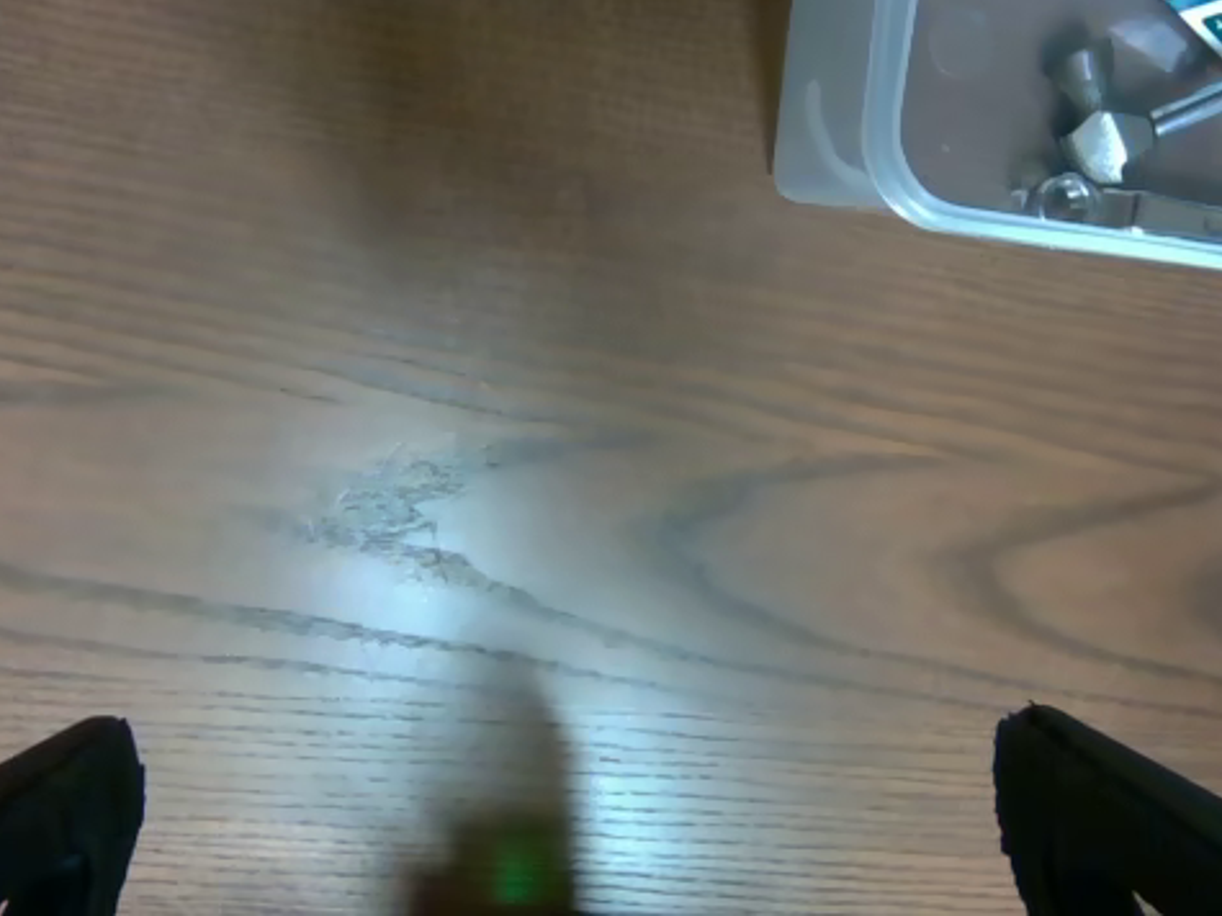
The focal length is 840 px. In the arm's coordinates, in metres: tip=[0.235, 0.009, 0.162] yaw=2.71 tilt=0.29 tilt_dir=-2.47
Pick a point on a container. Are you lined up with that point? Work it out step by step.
Container: at (924, 119)
Going straight down, the gripper lands at: (519, 450)
Error right in the image ≈ 0.124 m
Error up in the image ≈ 0.103 m
Image right, in the arm's axes = (cos(yaw), sin(yaw)) = (cos(2.71), sin(2.71)) = (-0.908, 0.418)
Image up, in the arm's axes = (-sin(yaw), cos(yaw)) = (-0.418, -0.908)
Move = error right × image right + error up × image up = 0.124 × (-0.908, 0.418) + 0.103 × (-0.418, -0.908) = (-0.156, -0.042) m
Goal = tip + move = (0.235, 0.009) + (-0.156, -0.042) = (0.079, -0.033) m
Distance to move = √((-0.156)² + (-0.042)²) = 0.162 m
Lined up (within 0.02 m)? 0.162 ≥ 0.02, so no
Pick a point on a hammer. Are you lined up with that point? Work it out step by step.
Hammer: at (1112, 140)
Going straight down, the gripper lands at: (519, 450)
Error right in the image ≈ 0.181 m
Error up in the image ≈ 0.098 m
Image right, in the arm's axes = (cos(yaw), sin(yaw)) = (cos(2.71), sin(2.71)) = (-0.908, 0.418)
Image up, in the arm's axes = (-sin(yaw), cos(yaw)) = (-0.418, -0.908)
Move = error right × image right + error up × image up = 0.181 × (-0.908, 0.418) + 0.098 × (-0.418, -0.908) = (-0.205, -0.013) m
Goal = tip + move = (0.235, 0.009) + (-0.205, -0.013) = (0.030, -0.004) m
Distance to move = √((-0.205)² + (-0.013)²) = 0.205 m
Lined up (within 0.02 m)? 0.205 ≥ 0.02, so no
